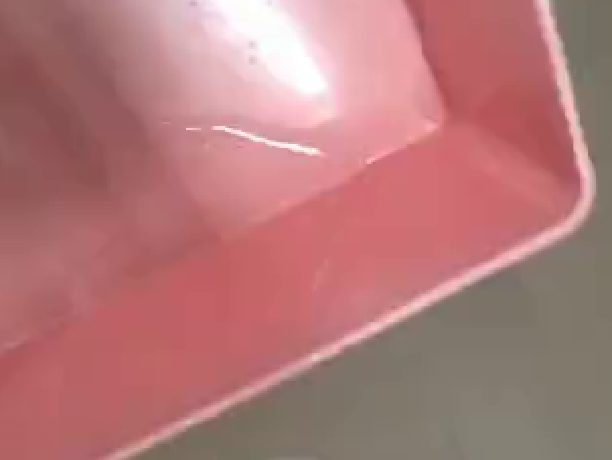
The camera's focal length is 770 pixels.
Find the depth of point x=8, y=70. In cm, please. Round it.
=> About 29 cm.
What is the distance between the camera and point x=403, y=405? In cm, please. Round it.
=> About 39 cm.
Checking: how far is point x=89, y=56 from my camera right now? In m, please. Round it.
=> About 0.29 m.
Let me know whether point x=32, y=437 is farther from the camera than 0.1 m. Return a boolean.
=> True
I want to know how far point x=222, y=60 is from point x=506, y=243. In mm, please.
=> About 132 mm.
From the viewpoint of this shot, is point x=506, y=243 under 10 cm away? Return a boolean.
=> False
